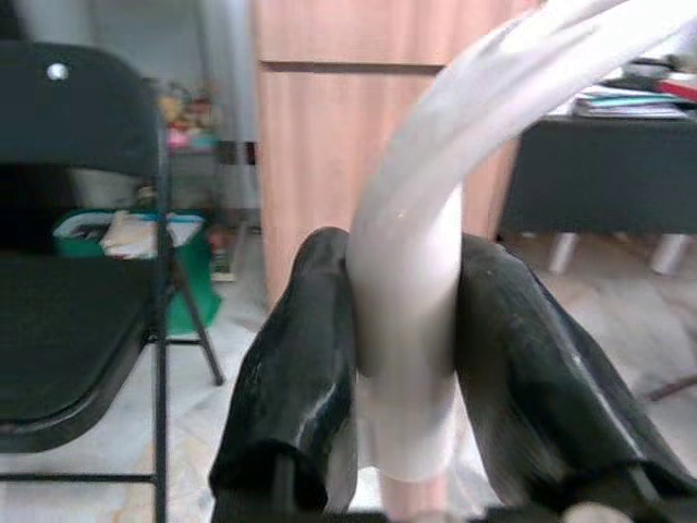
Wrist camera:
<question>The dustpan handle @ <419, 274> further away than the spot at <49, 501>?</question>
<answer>No.</answer>
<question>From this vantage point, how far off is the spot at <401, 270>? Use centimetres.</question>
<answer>I'd say 7 centimetres.</answer>
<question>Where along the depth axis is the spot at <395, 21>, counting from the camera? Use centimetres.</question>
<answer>84 centimetres or so.</answer>
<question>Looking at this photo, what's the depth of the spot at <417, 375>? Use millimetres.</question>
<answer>Estimated at 84 millimetres.</answer>
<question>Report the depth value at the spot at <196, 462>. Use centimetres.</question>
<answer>About 90 centimetres from the camera.</answer>
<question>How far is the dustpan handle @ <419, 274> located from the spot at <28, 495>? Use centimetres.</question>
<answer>About 109 centimetres apart.</answer>
